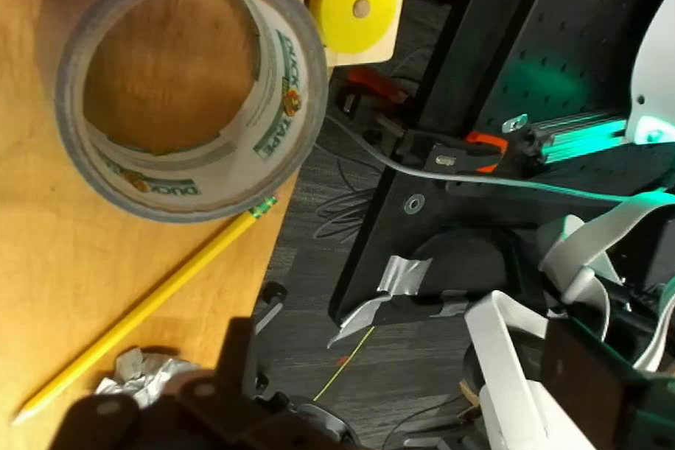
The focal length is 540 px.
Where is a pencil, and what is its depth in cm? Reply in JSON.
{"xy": [43, 397], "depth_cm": 27.6}
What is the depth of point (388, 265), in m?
0.48
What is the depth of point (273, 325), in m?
1.76
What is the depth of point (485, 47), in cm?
38.4
